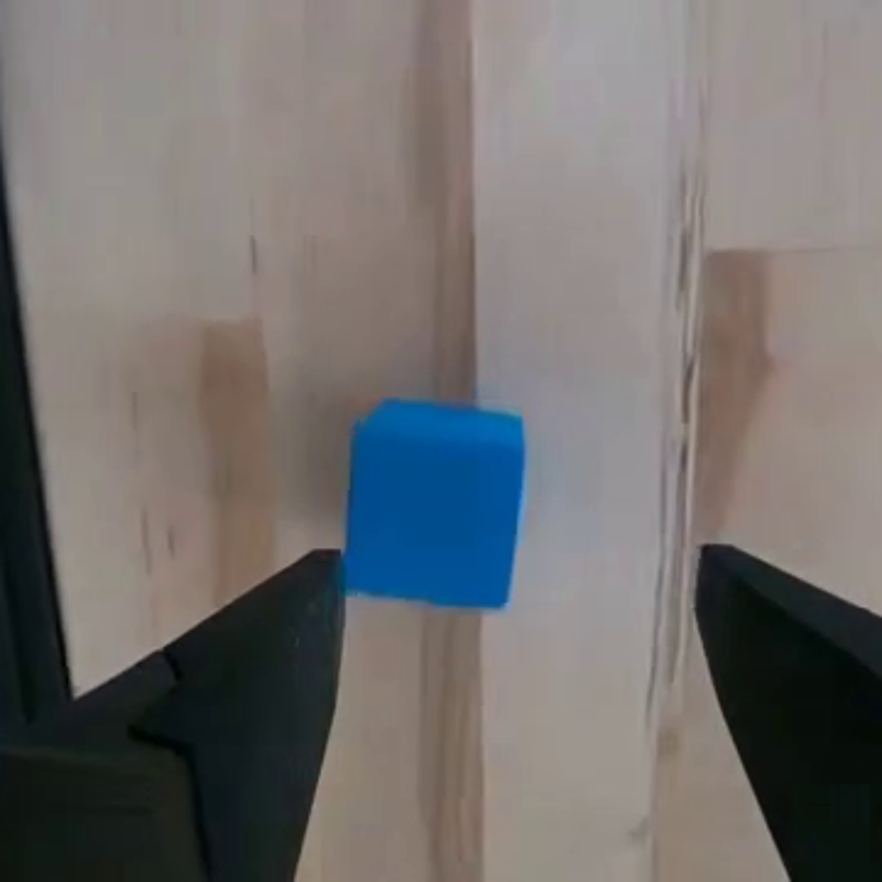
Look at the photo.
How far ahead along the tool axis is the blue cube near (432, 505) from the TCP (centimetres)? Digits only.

3.0

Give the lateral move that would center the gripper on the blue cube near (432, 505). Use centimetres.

left 1.4

